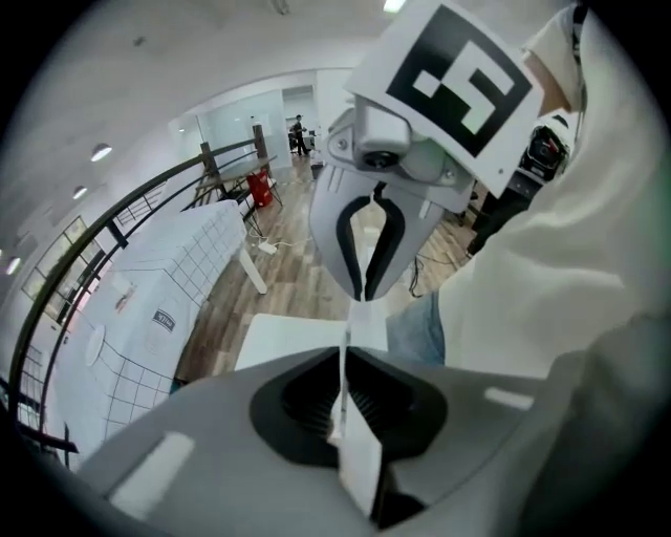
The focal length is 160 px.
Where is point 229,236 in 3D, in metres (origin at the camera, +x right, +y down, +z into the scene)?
(-0.551, -0.154, 0.685)

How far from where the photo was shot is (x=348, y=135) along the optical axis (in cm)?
8.6

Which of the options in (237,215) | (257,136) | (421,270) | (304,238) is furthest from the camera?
(257,136)

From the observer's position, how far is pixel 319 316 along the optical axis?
3.419ft

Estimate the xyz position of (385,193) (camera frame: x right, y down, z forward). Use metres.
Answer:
(0.034, -0.055, 0.109)

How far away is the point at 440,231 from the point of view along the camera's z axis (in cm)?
167.8

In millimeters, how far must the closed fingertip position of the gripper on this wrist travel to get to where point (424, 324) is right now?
197

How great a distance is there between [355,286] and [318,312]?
38.65 inches

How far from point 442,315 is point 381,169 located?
0.22 metres

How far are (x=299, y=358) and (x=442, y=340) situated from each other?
0.789 feet

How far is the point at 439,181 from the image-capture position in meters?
0.10

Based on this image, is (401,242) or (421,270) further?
(421,270)

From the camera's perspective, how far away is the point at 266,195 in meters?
2.18

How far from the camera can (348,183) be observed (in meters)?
0.11

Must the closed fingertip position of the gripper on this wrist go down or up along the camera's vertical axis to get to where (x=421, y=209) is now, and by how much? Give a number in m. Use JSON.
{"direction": "up", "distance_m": 0.099}

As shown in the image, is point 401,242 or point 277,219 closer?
point 401,242

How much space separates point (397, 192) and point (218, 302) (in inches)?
58.33

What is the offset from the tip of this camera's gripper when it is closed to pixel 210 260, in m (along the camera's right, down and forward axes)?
(-0.565, -0.083, 0.458)

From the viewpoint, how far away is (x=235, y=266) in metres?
1.36

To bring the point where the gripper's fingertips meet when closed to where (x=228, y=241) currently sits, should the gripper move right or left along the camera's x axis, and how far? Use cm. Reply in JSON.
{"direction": "left", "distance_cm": 56.0}

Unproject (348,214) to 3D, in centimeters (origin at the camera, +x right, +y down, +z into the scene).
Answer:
(0.7, -4.0, 11.6)

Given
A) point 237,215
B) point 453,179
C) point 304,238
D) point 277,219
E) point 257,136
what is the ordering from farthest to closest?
point 257,136 → point 277,219 → point 304,238 → point 237,215 → point 453,179

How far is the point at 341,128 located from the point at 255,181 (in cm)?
255.7

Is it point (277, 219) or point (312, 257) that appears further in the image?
point (277, 219)

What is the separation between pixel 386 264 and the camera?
12.6 centimetres

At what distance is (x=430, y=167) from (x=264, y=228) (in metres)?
2.00

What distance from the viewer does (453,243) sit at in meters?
1.52
